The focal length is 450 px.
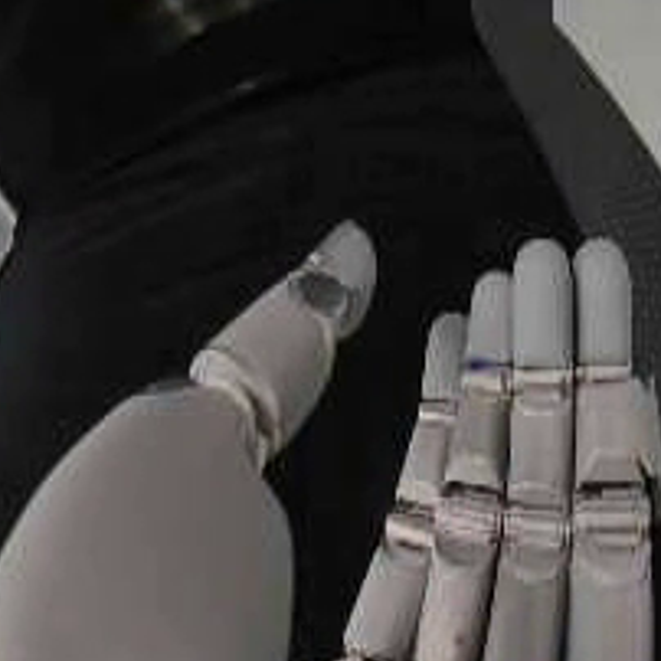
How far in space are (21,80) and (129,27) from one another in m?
0.562

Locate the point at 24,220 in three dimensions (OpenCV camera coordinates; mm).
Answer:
(-1526, -494, 1937)

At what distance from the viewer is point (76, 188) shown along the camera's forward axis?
5.894ft

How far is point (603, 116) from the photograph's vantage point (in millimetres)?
302

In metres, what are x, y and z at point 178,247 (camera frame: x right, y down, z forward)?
(-0.439, -0.202, 1.258)

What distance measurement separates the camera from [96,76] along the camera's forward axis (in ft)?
4.580

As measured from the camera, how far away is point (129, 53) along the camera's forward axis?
132.9 cm

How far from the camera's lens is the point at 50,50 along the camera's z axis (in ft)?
4.309

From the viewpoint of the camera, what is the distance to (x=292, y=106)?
1371mm

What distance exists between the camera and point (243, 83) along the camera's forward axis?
4.589ft

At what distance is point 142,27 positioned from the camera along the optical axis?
4.108 feet

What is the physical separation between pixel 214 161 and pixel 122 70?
451mm

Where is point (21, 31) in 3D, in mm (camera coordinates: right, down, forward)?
(-1063, -890, 1246)

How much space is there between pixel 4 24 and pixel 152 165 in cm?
71.1

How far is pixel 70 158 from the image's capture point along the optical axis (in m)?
1.699

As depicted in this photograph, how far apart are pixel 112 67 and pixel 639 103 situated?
159.1 cm

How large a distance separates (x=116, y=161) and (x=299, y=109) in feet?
2.818
